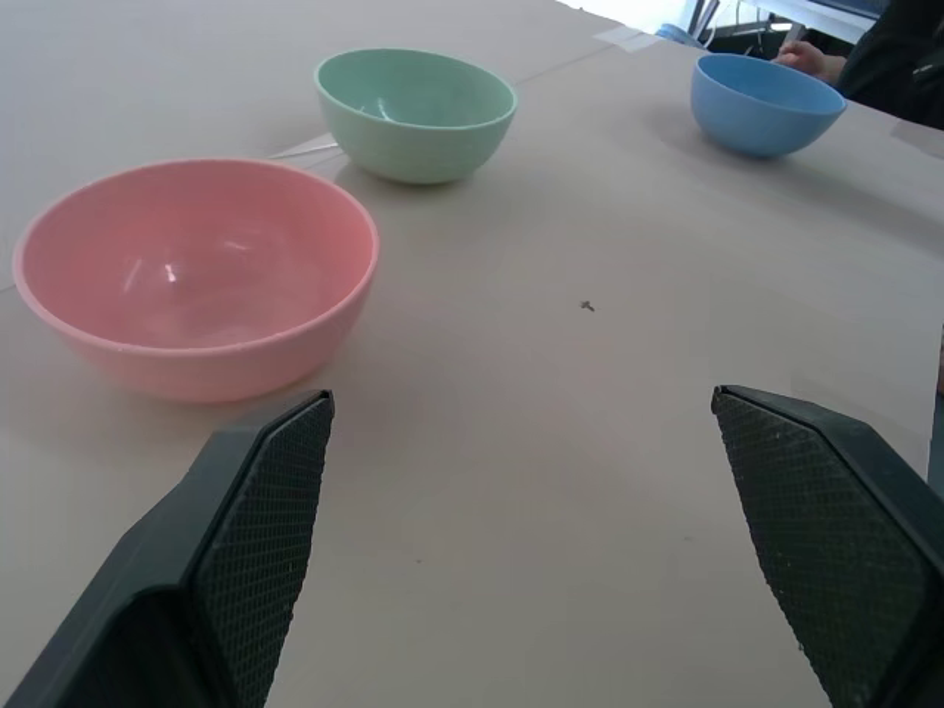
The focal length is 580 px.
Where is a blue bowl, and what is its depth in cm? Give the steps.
Pixel: (755, 106)
Edge pixels: (692, 88), (826, 129)
Apparent size = √((826 − 692)² + (129 − 88)²) = 140 px
Actual size ≈ 11.5 cm
Distance from the camera = focal length × actual size / apparent size = 580 × 11.5 / 140 = 47.6 cm
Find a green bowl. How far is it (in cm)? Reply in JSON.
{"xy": [453, 103], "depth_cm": 41.8}
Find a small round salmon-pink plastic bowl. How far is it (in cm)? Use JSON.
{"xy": [208, 280], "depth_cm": 27.9}
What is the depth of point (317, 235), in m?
0.28
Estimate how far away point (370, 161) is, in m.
0.35
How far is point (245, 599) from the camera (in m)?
0.07
